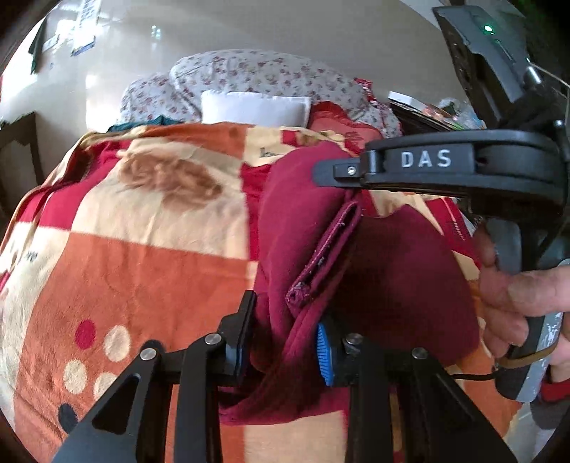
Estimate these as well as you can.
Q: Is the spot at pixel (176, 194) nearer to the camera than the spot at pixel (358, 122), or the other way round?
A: spot at pixel (176, 194)
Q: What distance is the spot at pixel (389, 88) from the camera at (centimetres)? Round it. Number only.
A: 107
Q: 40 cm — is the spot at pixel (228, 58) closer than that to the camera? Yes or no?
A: no
